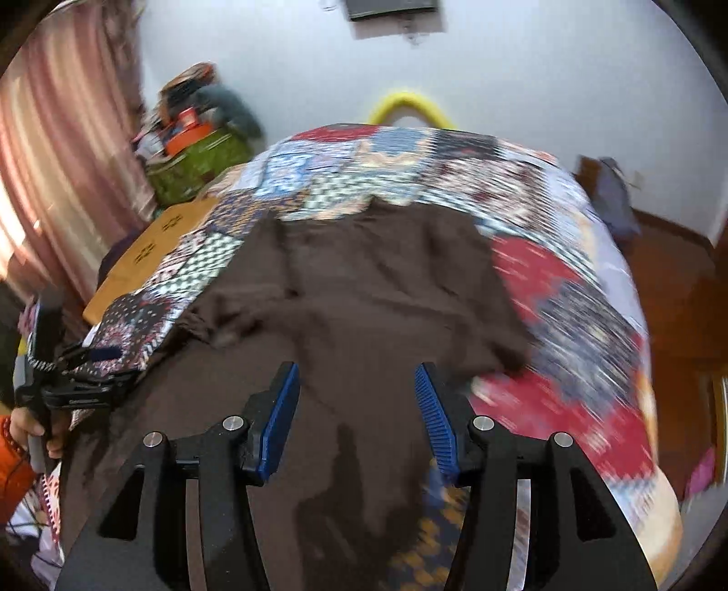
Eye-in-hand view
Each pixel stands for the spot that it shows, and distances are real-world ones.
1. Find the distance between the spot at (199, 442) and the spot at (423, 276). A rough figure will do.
21cm
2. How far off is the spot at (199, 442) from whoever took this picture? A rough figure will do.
7cm
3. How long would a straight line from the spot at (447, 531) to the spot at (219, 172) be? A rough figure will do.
170cm
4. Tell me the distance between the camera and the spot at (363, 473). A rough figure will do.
15cm
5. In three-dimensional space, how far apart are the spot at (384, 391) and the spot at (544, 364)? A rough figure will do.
11cm
